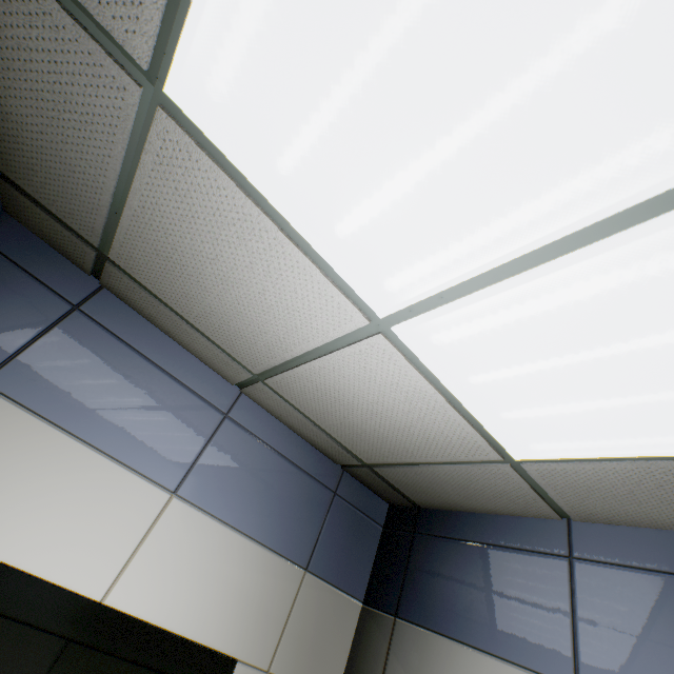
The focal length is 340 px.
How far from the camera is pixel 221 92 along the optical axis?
2.86ft

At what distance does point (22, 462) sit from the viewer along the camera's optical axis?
1.48 m

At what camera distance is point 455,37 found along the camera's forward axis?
2.09 feet

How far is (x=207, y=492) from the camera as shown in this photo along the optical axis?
1924mm

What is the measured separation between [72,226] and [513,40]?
183 centimetres

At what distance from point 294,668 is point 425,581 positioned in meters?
0.91

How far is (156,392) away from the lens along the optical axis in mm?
1903

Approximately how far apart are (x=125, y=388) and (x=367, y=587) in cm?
211

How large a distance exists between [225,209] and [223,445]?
4.79 feet

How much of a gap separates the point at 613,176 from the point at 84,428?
2.19m

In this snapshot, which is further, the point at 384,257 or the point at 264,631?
the point at 264,631

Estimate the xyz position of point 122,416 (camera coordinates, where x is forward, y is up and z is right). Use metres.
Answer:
(1.77, -0.42, -1.12)

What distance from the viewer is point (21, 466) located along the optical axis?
148cm

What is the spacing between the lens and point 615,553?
5.28 ft

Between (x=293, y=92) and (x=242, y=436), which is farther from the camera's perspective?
(x=242, y=436)

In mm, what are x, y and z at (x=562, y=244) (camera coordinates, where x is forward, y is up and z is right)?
(843, 230, 565)

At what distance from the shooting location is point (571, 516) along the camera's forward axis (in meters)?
1.78

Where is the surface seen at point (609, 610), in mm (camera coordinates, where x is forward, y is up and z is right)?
(1500, -1216, 1212)

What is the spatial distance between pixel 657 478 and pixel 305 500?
185 centimetres

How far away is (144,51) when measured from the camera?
87 cm

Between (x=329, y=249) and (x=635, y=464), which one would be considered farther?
(x=635, y=464)

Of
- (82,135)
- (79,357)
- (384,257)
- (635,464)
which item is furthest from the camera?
(79,357)

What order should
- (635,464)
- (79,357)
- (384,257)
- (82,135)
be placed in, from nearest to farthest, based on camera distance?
(384,257), (82,135), (635,464), (79,357)
